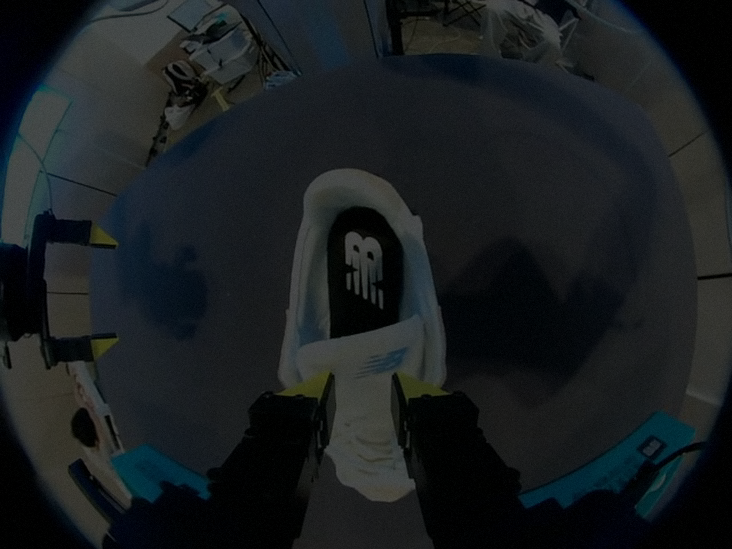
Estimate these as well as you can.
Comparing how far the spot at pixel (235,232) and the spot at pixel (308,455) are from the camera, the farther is the spot at pixel (235,232).
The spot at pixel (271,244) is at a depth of 24.9 centimetres.
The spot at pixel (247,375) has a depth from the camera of 24.7 centimetres.
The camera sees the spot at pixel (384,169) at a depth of 23.1 centimetres.
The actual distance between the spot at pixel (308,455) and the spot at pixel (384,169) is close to 24.4 centimetres.
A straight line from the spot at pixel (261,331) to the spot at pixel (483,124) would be 34.9 centimetres long.
